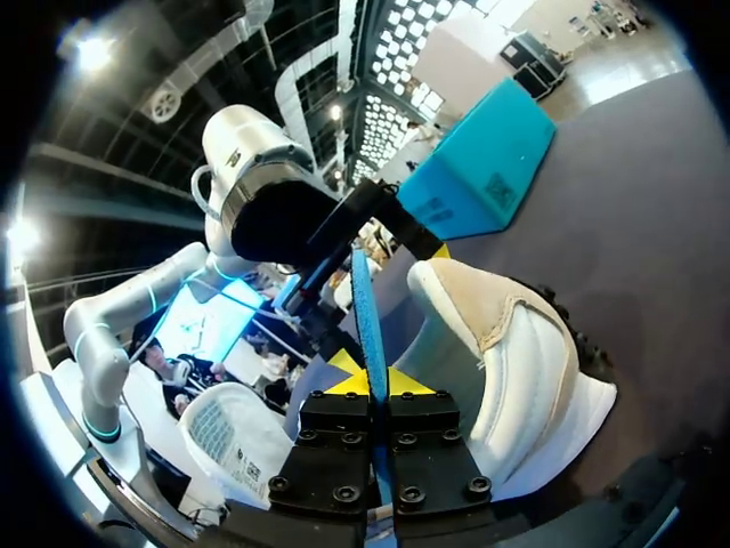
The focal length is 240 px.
Distance (the surface at x=391, y=242, the surface at x=375, y=160)	584.1 centimeters
Distance (the surface at x=489, y=120, the surface at x=331, y=78)	744.3 centimeters
Distance (the surface at x=396, y=484, the surface at x=581, y=267)	20.0 centimeters
the surface at x=305, y=453 depth estimate	5.9 centimeters
